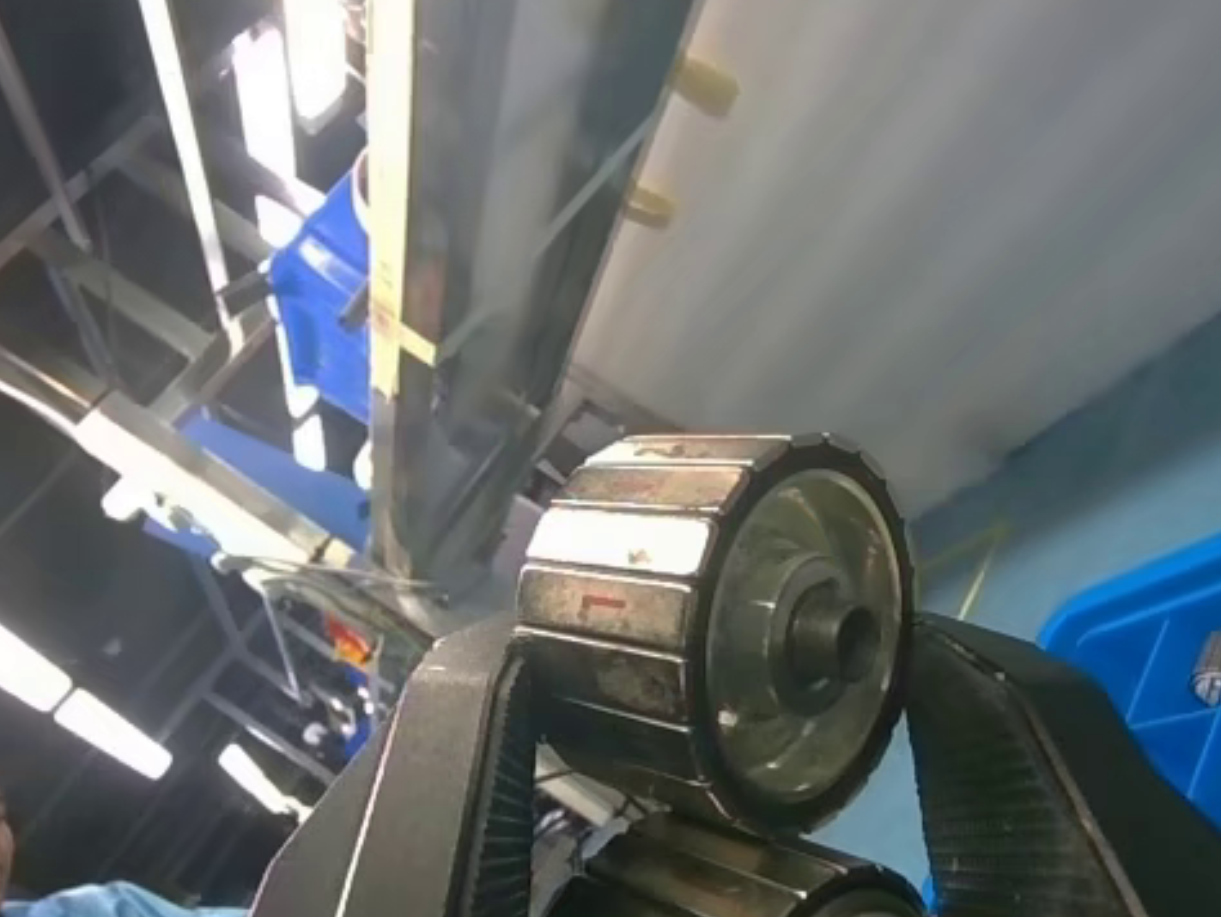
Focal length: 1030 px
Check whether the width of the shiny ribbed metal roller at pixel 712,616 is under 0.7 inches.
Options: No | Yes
No

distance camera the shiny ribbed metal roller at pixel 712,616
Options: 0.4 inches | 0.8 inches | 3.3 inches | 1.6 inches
3.3 inches

